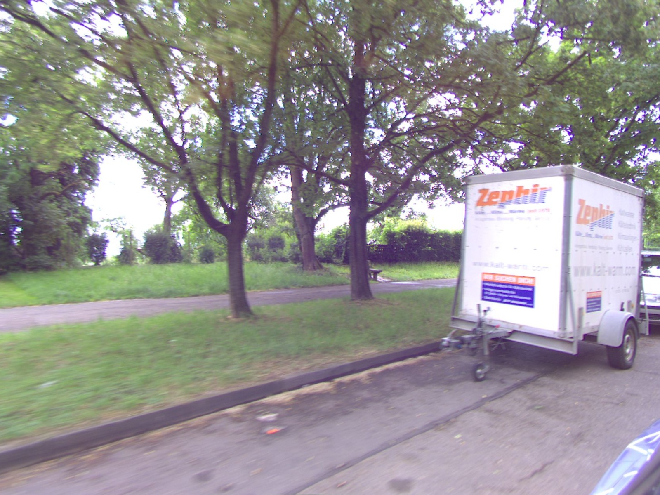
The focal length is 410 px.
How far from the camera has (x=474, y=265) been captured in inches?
224

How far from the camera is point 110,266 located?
55.7 ft

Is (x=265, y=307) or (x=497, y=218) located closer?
(x=497, y=218)

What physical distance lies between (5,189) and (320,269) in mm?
12862

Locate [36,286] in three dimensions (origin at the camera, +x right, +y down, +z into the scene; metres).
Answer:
(-8.72, 1.10, 11.78)

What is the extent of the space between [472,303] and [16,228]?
17.7 meters

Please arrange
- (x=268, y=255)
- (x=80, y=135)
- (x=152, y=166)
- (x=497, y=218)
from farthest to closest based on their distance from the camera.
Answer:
(x=268, y=255), (x=80, y=135), (x=152, y=166), (x=497, y=218)

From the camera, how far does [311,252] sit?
17.8 metres

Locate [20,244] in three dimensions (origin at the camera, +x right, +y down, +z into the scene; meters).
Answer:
(-12.74, -0.12, 16.28)

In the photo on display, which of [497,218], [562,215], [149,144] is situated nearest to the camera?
[562,215]

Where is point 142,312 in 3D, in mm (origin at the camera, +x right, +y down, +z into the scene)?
(-3842, 1279, 8253)

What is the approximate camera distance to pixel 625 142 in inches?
538

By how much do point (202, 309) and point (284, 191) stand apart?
10402 millimetres

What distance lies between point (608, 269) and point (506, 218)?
1.53 meters

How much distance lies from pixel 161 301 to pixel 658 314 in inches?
415

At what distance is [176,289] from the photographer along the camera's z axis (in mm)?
12471

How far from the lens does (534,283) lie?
5.05m

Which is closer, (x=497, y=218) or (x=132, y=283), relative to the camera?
(x=497, y=218)

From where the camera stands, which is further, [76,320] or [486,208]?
[76,320]

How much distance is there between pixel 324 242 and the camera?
72.7 feet

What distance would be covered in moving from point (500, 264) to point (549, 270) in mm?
584

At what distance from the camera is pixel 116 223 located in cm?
3210

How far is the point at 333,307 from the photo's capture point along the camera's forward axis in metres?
8.05
